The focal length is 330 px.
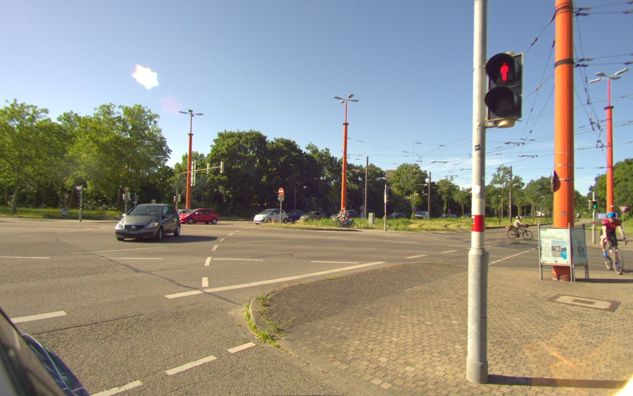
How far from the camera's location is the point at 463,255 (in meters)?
13.3

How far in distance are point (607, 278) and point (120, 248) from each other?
15.4 m

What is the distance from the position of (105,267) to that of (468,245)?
1798 centimetres

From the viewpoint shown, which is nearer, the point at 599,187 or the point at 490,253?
the point at 490,253

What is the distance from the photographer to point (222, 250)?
487 inches

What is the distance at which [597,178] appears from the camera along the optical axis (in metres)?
68.4

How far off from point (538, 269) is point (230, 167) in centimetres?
4197

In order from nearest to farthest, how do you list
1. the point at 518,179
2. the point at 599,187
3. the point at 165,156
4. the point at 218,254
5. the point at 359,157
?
the point at 218,254, the point at 359,157, the point at 518,179, the point at 165,156, the point at 599,187

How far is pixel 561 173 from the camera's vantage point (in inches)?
323

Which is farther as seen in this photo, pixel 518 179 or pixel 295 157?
pixel 295 157

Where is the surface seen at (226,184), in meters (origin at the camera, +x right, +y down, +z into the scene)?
(-11.97, -1.72, 46.19)

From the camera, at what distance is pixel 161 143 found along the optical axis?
183 feet

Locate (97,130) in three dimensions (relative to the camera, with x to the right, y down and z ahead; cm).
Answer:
(-3293, -998, 5064)

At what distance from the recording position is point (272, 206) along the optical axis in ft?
172

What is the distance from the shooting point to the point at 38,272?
7.69m

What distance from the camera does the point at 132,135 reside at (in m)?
49.8

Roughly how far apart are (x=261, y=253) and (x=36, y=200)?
78.3 meters

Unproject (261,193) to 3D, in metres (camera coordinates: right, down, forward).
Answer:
(-7.70, -0.47, 50.94)

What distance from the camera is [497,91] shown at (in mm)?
2860

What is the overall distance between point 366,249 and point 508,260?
538 cm

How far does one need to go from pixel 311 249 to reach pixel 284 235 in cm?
784

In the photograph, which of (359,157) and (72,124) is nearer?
(359,157)

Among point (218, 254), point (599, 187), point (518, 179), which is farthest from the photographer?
point (599, 187)
